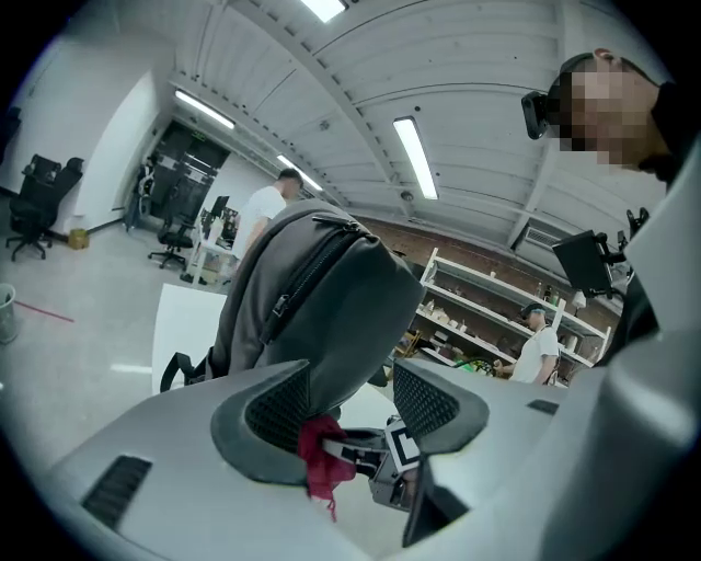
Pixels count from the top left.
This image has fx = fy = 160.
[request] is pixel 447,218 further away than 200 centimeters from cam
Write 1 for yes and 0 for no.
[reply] 1
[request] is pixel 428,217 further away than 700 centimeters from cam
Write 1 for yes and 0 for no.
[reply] 0
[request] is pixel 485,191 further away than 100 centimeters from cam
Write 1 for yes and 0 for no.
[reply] 1
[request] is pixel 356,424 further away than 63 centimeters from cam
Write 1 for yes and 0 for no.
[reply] 0
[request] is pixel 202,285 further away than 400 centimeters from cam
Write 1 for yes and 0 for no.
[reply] 0
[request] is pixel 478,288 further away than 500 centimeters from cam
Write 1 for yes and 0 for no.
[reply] 0
